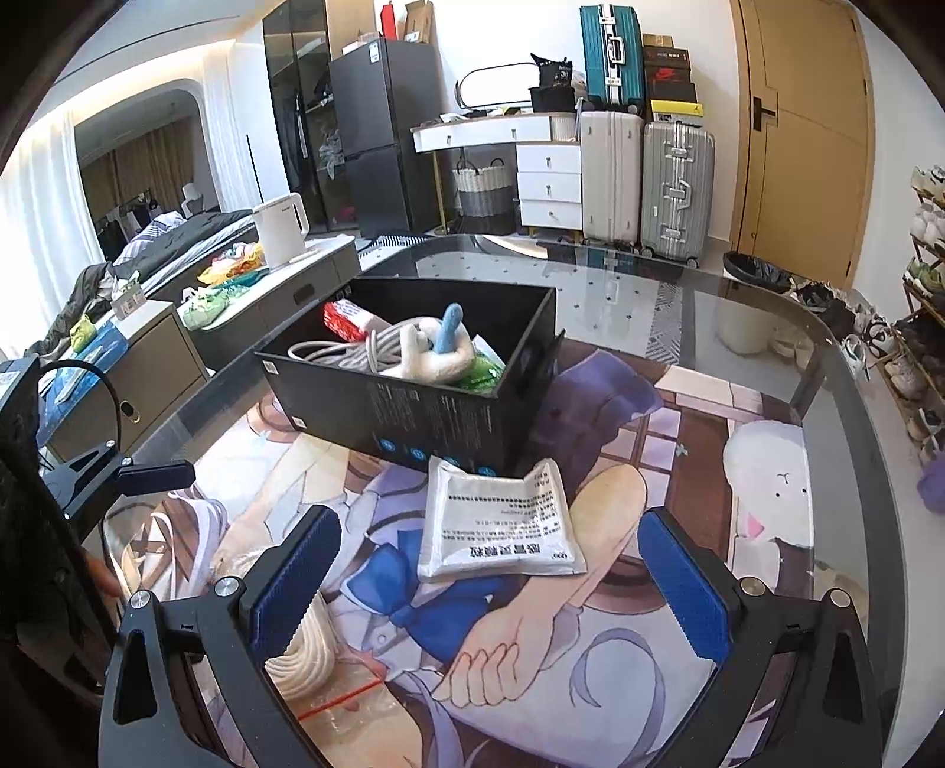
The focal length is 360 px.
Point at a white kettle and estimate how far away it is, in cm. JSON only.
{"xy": [280, 220], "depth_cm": 87.6}
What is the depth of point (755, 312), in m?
0.365
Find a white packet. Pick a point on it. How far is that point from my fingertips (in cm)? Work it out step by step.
Where the fingertips would meet: pixel (493, 509), depth ≈ 12.9 cm
White packet: pixel (484, 526), depth ≈ 18.1 cm
Forward = object depth - fingertip depth = 18.1 - 12.9 = 5.2 cm
Right of the fingertips ≈ -0.4 cm
Down from the fingertips ≈ 2.4 cm
Total distance = √(forward² + right² + down²) = √(5.2² + (-0.4)² + 2.4²) = 5.7 cm
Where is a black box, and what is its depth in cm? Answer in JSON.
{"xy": [395, 419], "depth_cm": 19.1}
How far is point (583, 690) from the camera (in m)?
0.120
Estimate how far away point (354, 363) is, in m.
0.228
